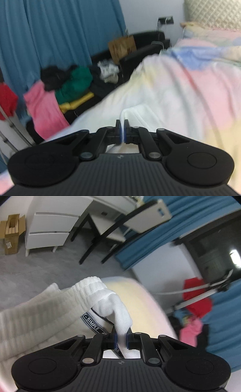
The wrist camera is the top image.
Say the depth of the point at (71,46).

1.107 m

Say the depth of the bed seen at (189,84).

0.280 m

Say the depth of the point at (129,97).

0.314 m

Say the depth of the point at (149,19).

1.104 m

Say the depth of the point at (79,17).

1.022 m

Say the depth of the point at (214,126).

0.170 m

